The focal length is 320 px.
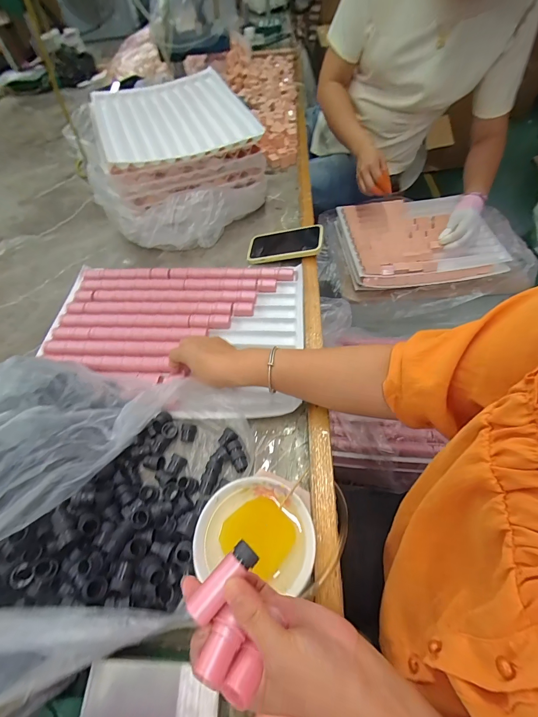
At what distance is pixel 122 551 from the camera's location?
1.134ft

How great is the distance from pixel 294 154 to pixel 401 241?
37.3cm

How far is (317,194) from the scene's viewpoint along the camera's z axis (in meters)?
0.99

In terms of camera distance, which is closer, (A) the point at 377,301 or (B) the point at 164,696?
(B) the point at 164,696

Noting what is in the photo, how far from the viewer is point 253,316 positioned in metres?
0.57

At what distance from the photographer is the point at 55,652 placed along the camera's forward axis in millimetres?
290

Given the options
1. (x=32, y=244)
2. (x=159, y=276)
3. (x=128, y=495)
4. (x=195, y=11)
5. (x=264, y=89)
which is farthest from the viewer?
(x=264, y=89)

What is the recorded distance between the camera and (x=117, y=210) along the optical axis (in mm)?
653

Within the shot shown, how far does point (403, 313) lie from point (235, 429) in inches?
25.94

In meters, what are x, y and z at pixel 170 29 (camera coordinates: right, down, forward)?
(-0.258, -0.863, 0.849)

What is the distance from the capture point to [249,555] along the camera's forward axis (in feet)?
0.80

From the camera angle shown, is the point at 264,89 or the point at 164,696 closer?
the point at 164,696

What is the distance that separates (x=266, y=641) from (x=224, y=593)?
0.131 feet

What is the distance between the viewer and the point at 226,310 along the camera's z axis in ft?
1.86

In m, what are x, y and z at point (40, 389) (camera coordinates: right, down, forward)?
(-0.270, 0.037, 0.381)

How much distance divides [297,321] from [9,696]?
1.700 feet

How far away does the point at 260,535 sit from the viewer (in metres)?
0.37

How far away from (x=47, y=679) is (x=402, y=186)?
1406 millimetres

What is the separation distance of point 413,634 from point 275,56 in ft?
6.08

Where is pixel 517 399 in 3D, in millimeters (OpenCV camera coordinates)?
(163, 27, 212)

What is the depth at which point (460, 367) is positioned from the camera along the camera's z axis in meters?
0.28

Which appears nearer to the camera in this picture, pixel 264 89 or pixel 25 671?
pixel 25 671

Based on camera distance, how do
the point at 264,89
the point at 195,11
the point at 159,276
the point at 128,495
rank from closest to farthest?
the point at 128,495
the point at 159,276
the point at 195,11
the point at 264,89
